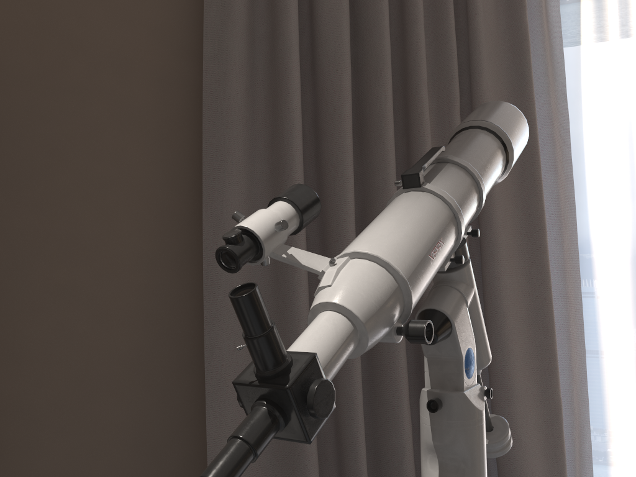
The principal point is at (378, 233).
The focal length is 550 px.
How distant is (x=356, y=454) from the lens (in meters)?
1.23

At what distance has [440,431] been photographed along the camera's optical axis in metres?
0.71

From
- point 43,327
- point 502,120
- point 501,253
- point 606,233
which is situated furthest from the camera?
point 606,233

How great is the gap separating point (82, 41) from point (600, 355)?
1639mm

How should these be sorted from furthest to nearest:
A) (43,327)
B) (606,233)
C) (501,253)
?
(606,233) → (501,253) → (43,327)

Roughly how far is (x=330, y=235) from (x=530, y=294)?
551 millimetres

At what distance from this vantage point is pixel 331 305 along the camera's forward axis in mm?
502

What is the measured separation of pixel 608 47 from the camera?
175cm

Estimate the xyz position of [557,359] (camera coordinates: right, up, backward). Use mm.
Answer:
(463, -327, -1410)

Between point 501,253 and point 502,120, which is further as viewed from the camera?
point 501,253

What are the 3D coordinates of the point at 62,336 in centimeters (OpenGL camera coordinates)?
(-70, -23, -121)

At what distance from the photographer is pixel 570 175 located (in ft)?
5.31

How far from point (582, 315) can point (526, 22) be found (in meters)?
0.85

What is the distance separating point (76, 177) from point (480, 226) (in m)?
0.98

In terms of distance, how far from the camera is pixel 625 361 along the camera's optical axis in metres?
1.66

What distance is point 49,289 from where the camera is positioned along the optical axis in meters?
1.21

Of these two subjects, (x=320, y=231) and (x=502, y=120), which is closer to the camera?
(x=502, y=120)

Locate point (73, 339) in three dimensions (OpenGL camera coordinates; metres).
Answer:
(-0.68, -0.24, -1.22)

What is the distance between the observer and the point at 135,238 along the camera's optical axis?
1.28m

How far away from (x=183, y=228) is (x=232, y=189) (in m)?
0.17

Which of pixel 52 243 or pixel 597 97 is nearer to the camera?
pixel 52 243

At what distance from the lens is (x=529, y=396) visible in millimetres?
1371

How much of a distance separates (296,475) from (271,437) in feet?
2.87
